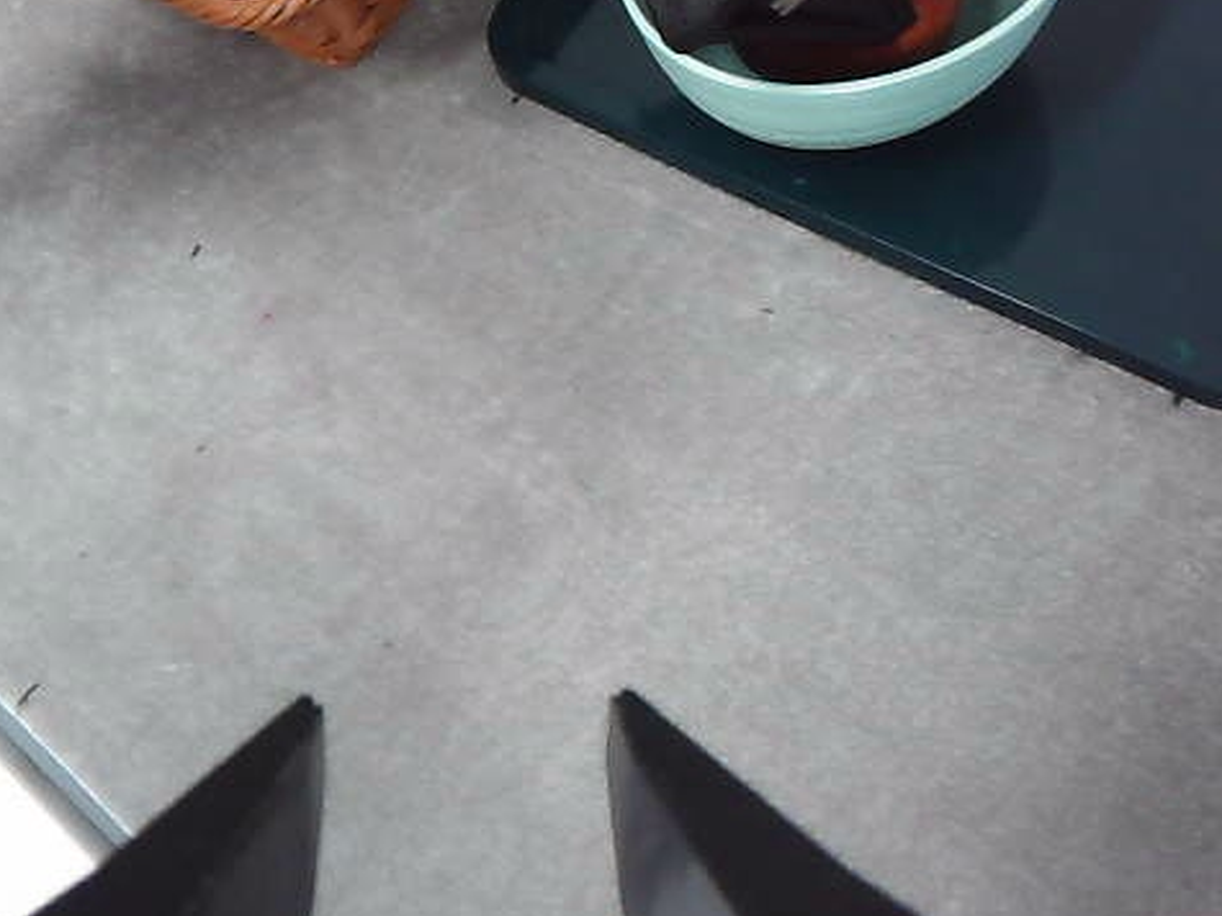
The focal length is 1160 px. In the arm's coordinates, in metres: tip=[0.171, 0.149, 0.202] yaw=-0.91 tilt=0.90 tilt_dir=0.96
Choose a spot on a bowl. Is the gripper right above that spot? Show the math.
Bowl: at (852, 99)
Going straight down, the gripper lands at: (720, 914)
Offset right in the image ≈ 0.057 m
Offset up in the image ≈ 0.178 m
Image right, in the arm's axes = (cos(yaw), sin(yaw)) = (cos(-0.91), sin(-0.91)) = (0.614, -0.790)
Image up, in the arm's axes = (-sin(yaw), cos(yaw)) = (0.790, 0.614)
Move = offset right * image right + offset up * image up = 0.057 * (0.614, -0.790) + 0.178 * (0.790, 0.614) = (0.176, 0.064) m
New position = tip + move = (0.171, 0.149) + (0.176, 0.064) = (0.347, 0.213) m
Distance to move = sqrt(0.176^2 + 0.064^2) = 0.187 m
Lined up (within 0.02 m)? 0.187 >= 0.02, so no
